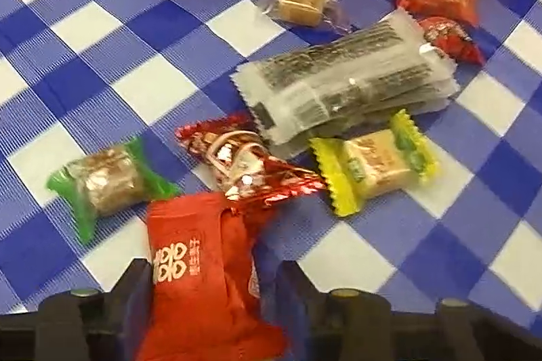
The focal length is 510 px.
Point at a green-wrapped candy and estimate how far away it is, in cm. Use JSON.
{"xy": [109, 182], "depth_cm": 18.2}
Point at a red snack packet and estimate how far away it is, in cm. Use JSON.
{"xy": [204, 288], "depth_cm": 14.1}
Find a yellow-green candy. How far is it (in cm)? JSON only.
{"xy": [374, 162], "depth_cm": 18.4}
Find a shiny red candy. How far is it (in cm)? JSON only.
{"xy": [239, 160], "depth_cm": 18.1}
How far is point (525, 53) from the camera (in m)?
0.225
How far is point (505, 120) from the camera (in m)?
0.204
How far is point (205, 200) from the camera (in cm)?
16.2
